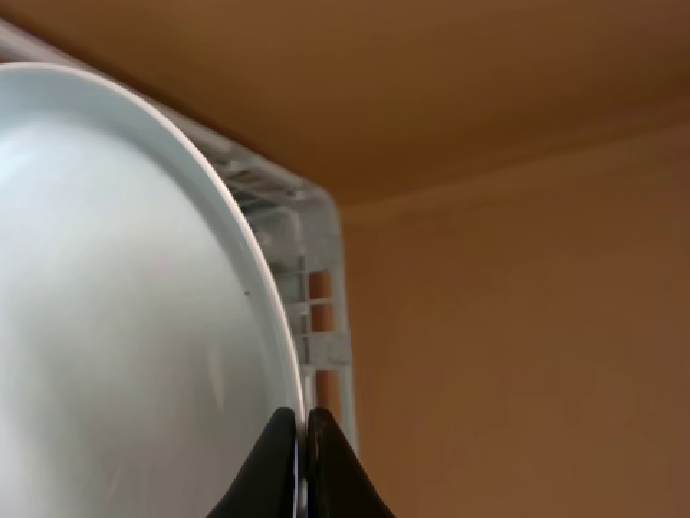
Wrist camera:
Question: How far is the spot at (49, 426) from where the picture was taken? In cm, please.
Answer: 14.1 centimetres

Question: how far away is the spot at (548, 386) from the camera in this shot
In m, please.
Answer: 0.477 metres

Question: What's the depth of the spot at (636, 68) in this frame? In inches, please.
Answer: 15.1 inches

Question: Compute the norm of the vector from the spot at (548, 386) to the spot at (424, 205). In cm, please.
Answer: 23.0 centimetres

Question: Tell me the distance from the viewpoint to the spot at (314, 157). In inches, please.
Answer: 18.1 inches

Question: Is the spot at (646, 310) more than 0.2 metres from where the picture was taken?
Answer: yes

